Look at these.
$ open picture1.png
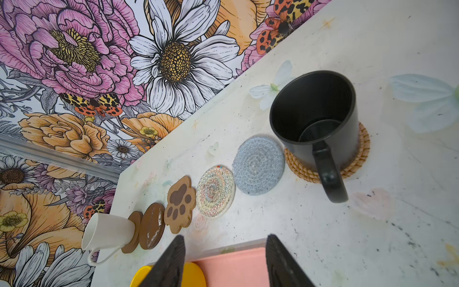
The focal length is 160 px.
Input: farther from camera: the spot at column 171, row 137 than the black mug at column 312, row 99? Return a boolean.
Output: true
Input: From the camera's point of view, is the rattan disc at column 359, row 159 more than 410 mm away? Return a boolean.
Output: false
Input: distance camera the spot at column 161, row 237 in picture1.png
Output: 398 mm
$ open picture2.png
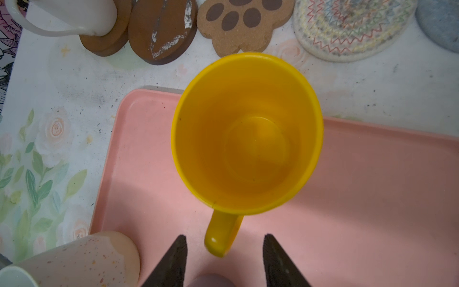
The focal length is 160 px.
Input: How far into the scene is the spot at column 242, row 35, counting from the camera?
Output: 191 mm
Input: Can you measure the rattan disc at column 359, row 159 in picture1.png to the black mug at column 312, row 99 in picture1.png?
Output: 92 mm
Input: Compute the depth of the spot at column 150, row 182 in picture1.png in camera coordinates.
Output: 543 mm
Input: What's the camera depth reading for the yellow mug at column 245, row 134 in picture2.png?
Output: 176 mm
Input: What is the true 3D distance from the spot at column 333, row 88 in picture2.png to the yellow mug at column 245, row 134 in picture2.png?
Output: 100 mm
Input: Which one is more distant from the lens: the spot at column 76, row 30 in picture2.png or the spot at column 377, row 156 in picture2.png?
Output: the spot at column 76, row 30 in picture2.png
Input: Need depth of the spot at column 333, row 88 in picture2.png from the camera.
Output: 165 mm
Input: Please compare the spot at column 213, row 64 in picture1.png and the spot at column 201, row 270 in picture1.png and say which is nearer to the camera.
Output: the spot at column 201, row 270 in picture1.png
